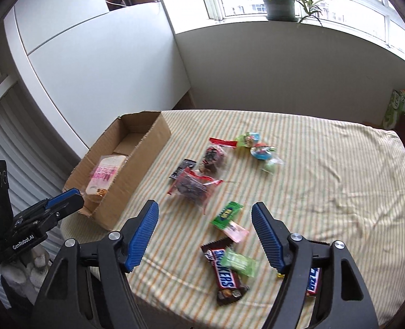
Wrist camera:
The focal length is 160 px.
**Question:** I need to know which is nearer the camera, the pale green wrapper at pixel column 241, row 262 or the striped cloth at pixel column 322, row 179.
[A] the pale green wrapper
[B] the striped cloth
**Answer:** [A] the pale green wrapper

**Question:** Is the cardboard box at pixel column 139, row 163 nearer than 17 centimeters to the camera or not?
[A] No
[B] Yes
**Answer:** [A] No

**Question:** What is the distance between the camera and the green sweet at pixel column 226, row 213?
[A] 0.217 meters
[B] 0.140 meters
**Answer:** [A] 0.217 meters

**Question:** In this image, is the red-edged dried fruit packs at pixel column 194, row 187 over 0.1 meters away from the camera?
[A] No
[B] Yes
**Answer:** [B] Yes

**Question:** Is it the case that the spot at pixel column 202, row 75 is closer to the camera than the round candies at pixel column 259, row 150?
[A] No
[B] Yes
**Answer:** [A] No

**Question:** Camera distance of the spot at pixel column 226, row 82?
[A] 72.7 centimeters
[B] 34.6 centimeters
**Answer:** [A] 72.7 centimeters

